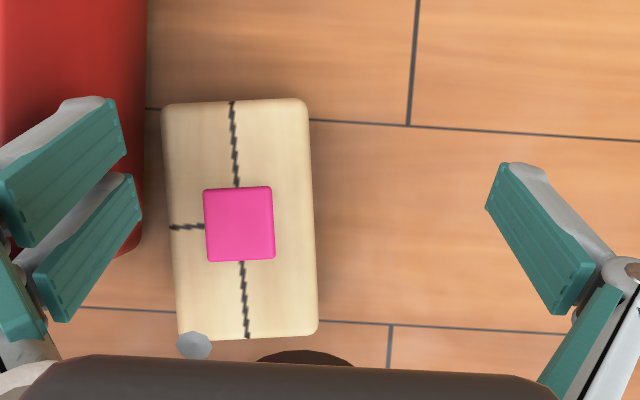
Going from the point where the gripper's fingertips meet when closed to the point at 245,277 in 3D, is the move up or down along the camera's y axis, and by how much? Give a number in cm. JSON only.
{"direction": "down", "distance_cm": 4.1}

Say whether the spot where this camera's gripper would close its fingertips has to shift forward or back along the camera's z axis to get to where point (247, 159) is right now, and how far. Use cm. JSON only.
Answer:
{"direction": "forward", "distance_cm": 2.6}

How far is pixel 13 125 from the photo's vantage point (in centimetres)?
10.6

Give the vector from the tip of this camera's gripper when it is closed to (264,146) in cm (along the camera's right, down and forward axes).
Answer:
(-2.0, -1.3, 2.6)

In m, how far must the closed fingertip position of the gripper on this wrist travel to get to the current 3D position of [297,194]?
0.029

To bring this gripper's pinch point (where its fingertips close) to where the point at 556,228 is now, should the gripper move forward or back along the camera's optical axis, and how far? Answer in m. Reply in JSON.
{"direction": "back", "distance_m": 0.032}

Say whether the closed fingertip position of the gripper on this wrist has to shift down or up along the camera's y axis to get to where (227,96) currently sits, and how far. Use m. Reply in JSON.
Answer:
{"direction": "up", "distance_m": 0.041}

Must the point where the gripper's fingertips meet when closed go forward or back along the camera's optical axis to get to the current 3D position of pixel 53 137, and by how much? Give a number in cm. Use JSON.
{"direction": "back", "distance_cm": 3.7}

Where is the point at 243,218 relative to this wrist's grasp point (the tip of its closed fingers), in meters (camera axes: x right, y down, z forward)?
(-0.028, 0.016, 0.026)

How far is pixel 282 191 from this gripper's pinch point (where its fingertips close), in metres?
0.031

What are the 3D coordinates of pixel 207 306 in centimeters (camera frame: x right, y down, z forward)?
(-4.6, 4.4, 16.4)

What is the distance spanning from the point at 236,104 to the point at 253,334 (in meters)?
0.095

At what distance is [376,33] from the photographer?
18.9 cm

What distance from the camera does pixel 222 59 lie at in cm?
18.9

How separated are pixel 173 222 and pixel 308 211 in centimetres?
5.5

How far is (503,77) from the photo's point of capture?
191 mm

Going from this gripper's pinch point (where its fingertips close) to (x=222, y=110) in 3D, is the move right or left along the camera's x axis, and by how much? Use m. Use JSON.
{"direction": "left", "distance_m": 0.036}

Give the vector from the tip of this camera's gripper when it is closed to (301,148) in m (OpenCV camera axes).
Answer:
(-0.005, -0.012, 0.026)

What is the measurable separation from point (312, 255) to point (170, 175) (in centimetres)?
6.6

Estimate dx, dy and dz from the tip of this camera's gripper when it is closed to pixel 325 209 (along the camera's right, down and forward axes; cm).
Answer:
(0.5, 1.4, 6.3)
